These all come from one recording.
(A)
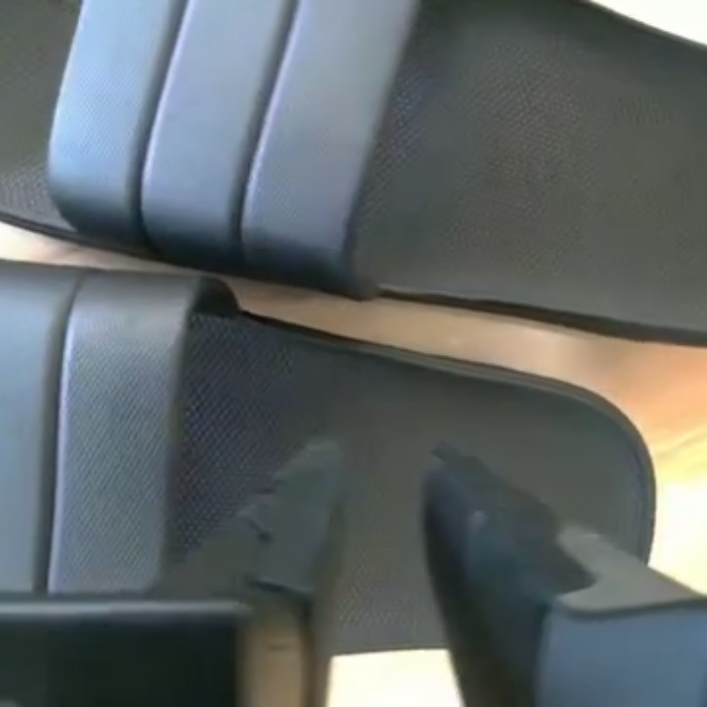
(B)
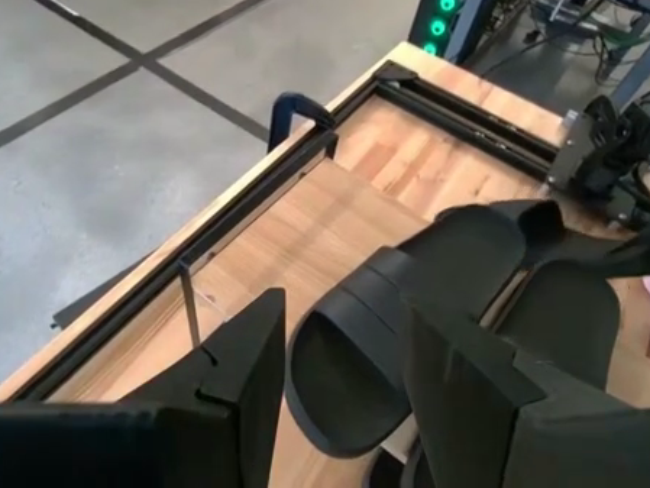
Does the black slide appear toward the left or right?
right
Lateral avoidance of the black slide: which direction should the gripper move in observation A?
left
